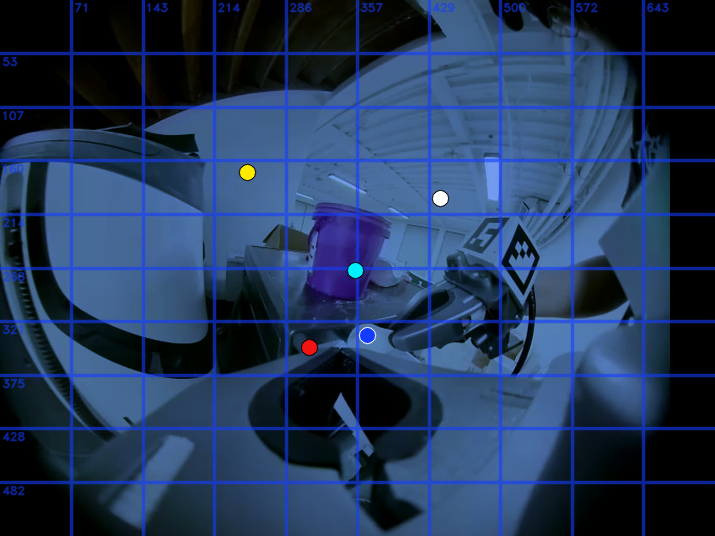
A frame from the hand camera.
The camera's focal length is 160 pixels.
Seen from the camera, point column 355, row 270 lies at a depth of 28.8 centimetres.
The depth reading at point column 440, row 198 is 331.2 centimetres.
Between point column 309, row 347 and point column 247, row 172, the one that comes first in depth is point column 309, row 347.
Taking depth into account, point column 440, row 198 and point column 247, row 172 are 407.5 centimetres apart.
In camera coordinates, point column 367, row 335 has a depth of 16.6 centimetres.
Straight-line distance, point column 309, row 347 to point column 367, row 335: 8.0 centimetres.
